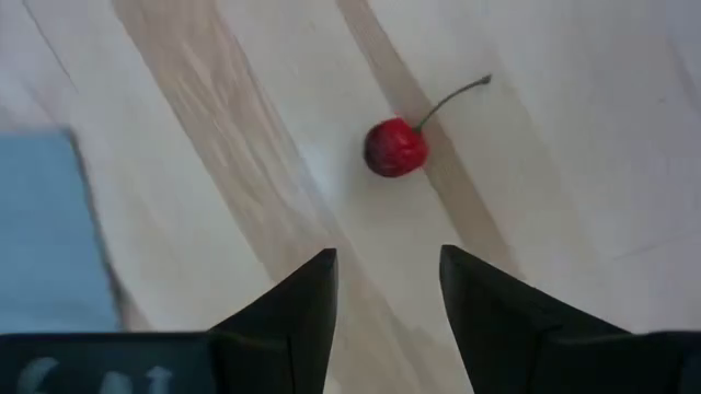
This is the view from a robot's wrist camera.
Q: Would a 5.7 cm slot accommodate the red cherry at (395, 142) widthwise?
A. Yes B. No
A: A. Yes
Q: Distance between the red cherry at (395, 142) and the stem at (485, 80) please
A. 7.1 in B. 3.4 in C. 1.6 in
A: C. 1.6 in
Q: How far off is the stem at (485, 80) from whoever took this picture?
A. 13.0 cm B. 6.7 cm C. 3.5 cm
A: A. 13.0 cm
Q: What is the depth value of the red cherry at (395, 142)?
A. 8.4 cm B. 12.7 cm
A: B. 12.7 cm
